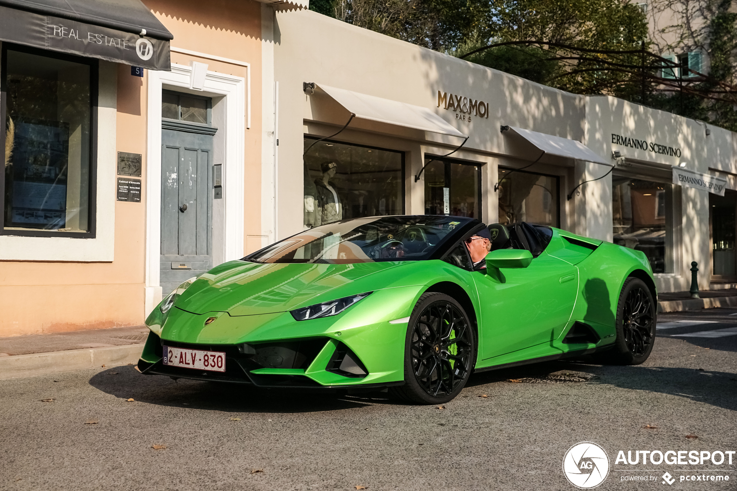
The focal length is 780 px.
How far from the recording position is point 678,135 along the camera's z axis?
74.2 feet

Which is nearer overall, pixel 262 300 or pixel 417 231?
pixel 262 300

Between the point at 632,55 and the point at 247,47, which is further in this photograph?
the point at 632,55

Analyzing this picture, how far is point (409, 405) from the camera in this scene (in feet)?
16.6

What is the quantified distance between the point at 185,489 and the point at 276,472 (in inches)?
17.0

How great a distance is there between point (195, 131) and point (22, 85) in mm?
2550

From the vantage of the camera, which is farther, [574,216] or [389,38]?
[574,216]

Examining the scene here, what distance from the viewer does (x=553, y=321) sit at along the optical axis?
6.13 m

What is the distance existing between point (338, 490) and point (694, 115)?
1307 inches

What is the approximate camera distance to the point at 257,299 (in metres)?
4.90

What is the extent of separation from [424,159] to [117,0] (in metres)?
7.25

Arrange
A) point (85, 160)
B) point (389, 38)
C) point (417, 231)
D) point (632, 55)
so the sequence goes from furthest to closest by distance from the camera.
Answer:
point (632, 55)
point (389, 38)
point (85, 160)
point (417, 231)

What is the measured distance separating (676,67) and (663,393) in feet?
57.9

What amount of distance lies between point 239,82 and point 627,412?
26.7ft

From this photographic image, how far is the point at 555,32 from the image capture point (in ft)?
109

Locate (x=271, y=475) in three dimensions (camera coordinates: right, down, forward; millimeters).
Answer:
(-430, 1022, 3467)

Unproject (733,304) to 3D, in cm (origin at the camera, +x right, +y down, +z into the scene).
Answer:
(891, 145, 1903)

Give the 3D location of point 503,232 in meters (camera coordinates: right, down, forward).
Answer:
(1.13, -0.11, 6.54)

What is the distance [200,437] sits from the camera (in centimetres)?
417

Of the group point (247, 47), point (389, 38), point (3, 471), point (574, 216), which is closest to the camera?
point (3, 471)

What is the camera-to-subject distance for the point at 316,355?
14.7 feet

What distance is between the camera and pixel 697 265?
19.4 meters

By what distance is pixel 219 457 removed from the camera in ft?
12.3
